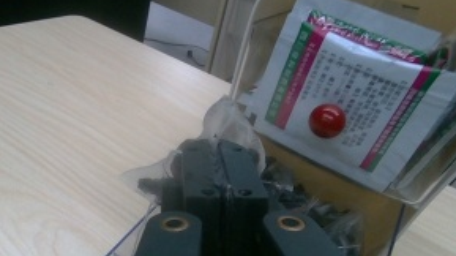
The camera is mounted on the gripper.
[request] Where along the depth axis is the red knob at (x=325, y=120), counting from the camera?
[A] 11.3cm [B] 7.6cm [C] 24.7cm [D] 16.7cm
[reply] [D] 16.7cm
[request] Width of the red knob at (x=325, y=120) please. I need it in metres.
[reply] 0.016m
